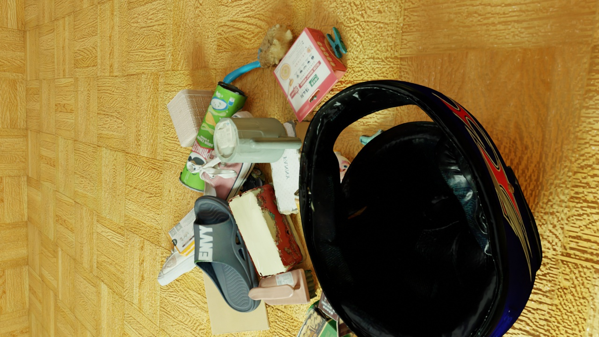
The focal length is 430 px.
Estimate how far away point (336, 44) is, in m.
0.73
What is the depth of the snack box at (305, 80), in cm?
76.7
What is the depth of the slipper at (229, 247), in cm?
86.8
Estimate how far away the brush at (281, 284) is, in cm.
83.0
